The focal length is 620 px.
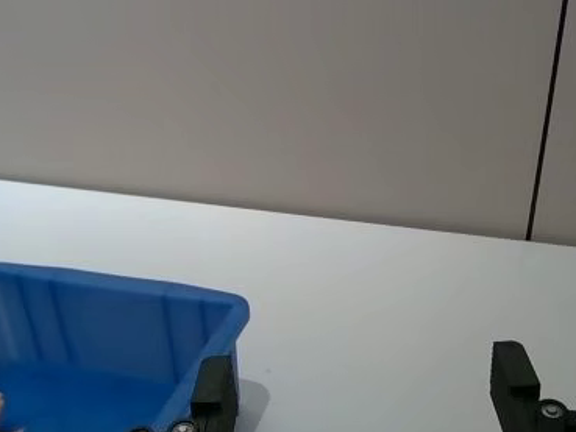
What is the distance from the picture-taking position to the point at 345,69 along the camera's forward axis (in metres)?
0.517

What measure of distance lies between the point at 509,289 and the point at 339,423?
19.1 cm

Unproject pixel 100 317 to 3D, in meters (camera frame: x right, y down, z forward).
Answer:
(-0.112, 0.061, 0.383)

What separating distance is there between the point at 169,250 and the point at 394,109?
8.94 inches

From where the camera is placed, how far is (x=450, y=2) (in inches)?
18.36

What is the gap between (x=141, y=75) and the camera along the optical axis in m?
0.576

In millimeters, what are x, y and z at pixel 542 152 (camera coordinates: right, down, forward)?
(216, -54, 504)

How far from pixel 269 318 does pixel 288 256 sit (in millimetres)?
84

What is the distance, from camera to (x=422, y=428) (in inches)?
13.94

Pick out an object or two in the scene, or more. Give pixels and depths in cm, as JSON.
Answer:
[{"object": "box", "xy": [81, 289], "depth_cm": 37.7}]

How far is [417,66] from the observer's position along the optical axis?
1.633 ft

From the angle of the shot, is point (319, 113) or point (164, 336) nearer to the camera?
point (164, 336)

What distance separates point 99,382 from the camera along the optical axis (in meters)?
0.395

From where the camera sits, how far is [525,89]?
48.0cm

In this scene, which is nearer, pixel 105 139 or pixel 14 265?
pixel 14 265

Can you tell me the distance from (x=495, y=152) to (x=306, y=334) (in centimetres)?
22.8

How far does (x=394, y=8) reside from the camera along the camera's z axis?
0.482 meters

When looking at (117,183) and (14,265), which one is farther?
(117,183)
